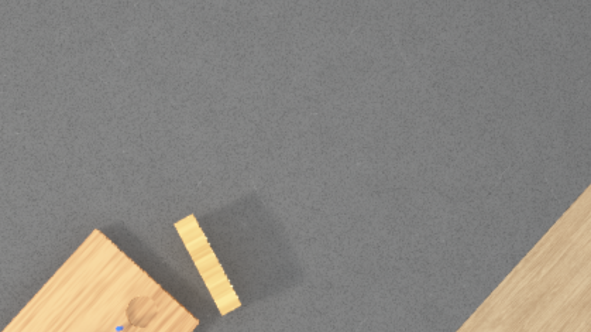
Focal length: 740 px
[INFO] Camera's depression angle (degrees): 79
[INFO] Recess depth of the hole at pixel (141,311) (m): 0.006
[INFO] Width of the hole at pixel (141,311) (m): 0.034
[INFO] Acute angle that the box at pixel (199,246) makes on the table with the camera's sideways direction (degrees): 60
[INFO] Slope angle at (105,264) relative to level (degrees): 0
